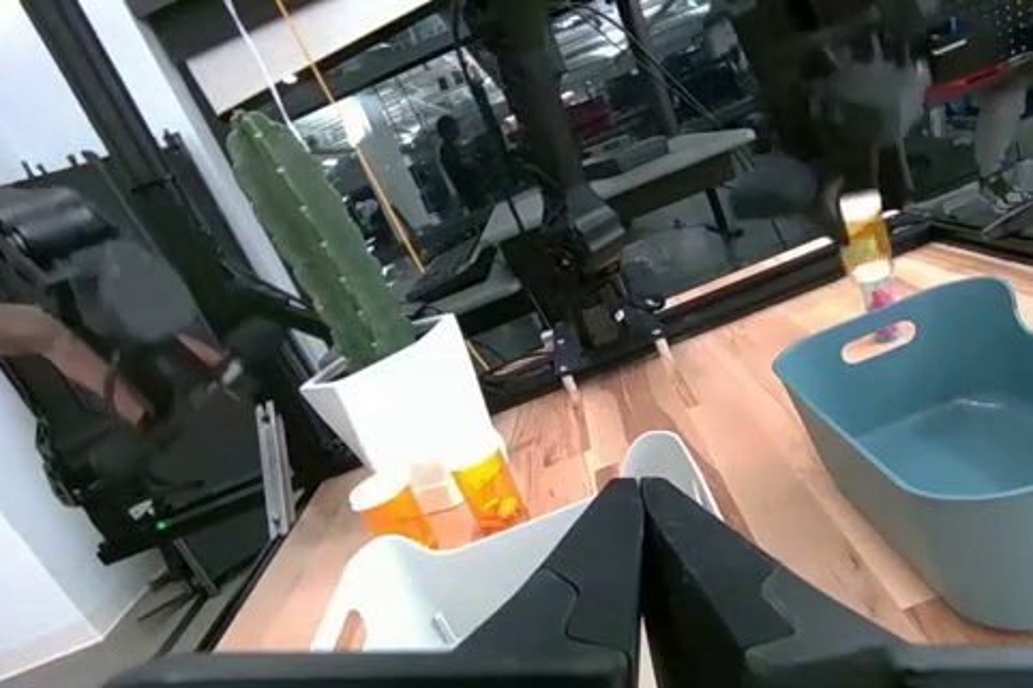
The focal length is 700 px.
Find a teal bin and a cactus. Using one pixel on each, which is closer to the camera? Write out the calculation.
Teal bin: at (997, 442), depth ≈ 39.0 cm
Cactus: at (296, 202), depth ≈ 56.8 cm
Depths: 39.0 < 56.8
Answer: teal bin
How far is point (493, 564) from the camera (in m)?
0.401
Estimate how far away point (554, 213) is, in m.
0.708
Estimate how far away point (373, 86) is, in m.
3.470
